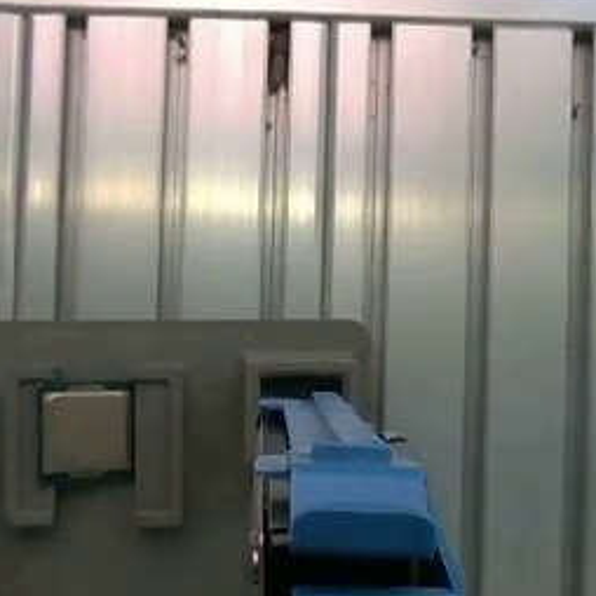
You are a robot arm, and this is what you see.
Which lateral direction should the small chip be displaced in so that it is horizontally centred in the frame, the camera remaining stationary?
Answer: right
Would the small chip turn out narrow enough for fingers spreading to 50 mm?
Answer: yes
